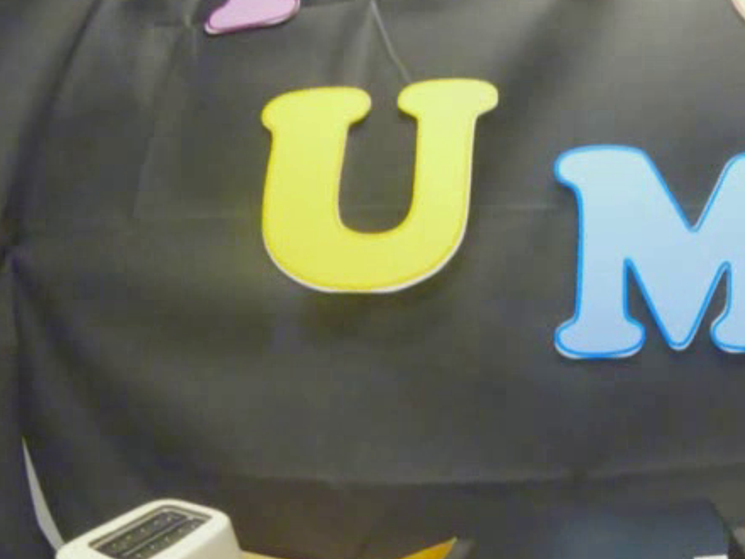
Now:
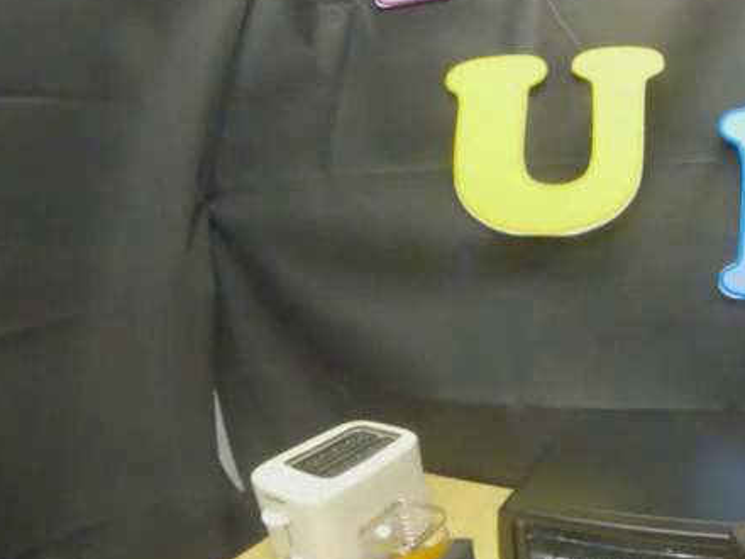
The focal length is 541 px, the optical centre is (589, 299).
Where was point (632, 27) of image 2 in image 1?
[468, 59]
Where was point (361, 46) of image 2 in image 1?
[181, 75]
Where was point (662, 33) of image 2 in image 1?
[500, 65]
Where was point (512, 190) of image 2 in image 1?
[325, 240]
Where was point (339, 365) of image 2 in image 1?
[140, 437]
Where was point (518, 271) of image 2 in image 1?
[334, 332]
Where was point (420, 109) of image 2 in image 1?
[232, 147]
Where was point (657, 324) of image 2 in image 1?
[486, 388]
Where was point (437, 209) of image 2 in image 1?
[246, 261]
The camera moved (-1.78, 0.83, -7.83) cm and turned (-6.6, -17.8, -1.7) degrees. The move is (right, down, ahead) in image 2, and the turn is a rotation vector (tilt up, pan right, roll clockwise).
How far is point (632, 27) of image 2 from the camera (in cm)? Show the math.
Same point in image 1: (468, 59)
Lens distortion: too large to triangulate
Depth by eye ≈ 73.5 cm
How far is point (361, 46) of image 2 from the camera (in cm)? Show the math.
Same point in image 1: (181, 75)
Lens distortion: too large to triangulate
Depth by eye ≈ 82.3 cm
